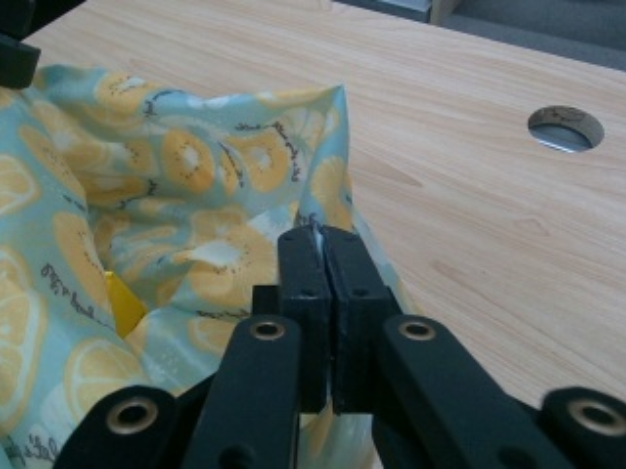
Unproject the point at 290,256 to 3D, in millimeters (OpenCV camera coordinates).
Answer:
(-5, 5, 96)

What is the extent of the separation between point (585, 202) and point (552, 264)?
0.056m

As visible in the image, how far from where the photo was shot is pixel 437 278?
0.262 meters

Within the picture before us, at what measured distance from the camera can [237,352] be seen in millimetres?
64

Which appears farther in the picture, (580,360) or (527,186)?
(527,186)

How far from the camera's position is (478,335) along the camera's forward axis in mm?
241

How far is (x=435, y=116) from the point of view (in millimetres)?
342

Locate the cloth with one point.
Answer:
(63, 217)

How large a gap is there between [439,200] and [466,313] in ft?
0.270

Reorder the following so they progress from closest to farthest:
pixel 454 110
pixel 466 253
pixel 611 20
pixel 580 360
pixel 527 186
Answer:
pixel 580 360
pixel 466 253
pixel 527 186
pixel 454 110
pixel 611 20

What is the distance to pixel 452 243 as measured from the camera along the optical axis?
0.275 meters

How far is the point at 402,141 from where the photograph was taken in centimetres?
32.9

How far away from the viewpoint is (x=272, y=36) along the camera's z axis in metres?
0.427

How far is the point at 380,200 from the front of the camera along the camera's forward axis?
0.978 feet

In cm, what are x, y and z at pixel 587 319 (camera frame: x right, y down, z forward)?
(14.9, 4.6, 24.2)

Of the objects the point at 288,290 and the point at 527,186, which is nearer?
the point at 288,290

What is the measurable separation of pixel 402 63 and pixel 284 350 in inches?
14.61

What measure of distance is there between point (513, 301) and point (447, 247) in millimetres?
49
